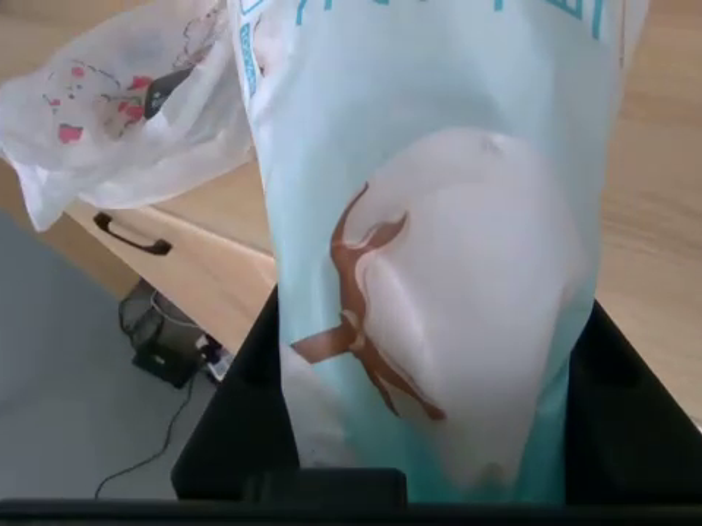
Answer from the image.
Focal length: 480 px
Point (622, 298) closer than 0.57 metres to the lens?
Yes.

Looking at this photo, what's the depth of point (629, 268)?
Approximately 0.29 metres.

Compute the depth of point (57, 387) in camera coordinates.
Approximately 1.56 metres.

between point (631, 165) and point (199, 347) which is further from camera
Point (199, 347).

